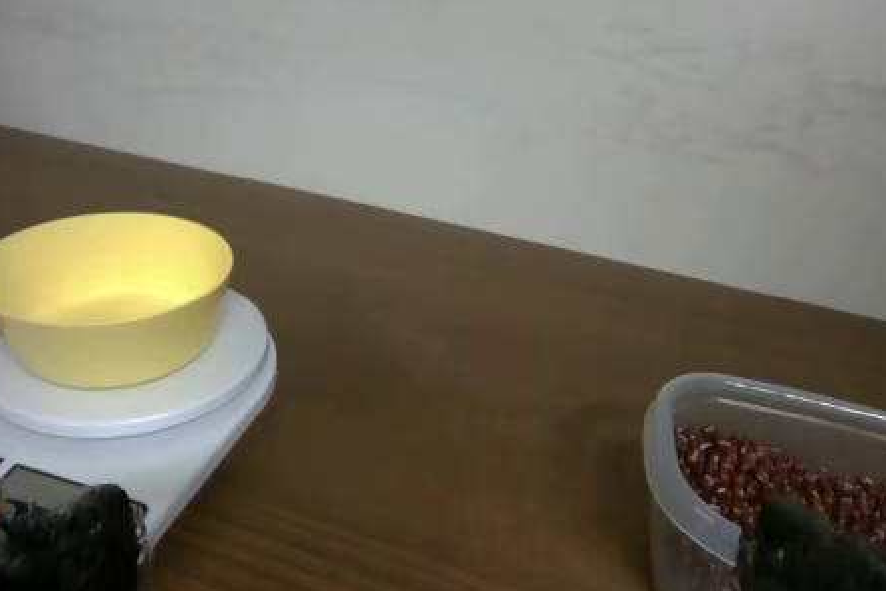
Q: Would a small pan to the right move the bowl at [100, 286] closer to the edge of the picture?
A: yes
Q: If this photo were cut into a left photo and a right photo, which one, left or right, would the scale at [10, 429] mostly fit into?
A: left
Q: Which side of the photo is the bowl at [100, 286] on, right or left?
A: left
